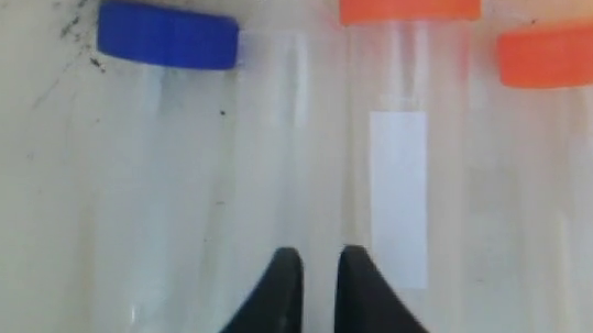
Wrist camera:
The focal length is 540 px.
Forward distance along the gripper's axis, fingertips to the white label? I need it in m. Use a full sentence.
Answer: Moving straight along its axis, the tool tip reaches the level of the white label after 0.030 m.
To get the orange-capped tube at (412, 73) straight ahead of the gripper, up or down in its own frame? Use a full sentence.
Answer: For pointing at the orange-capped tube at (412, 73), the required vertical shift in the end effector's frame is up.
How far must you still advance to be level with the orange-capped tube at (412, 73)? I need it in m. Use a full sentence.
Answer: The along-axis distance from the fingertips to the orange-capped tube at (412, 73) works out to 0.034 m.
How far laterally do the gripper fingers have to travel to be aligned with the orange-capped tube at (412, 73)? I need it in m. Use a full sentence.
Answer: The TCP must translate sideways to align with the orange-capped tube at (412, 73), by 0.023 m right.
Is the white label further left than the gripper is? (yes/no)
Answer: No.
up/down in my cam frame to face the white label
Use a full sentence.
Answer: In the wrist camera image, pointing straight at the white label requires the gripper to move up.
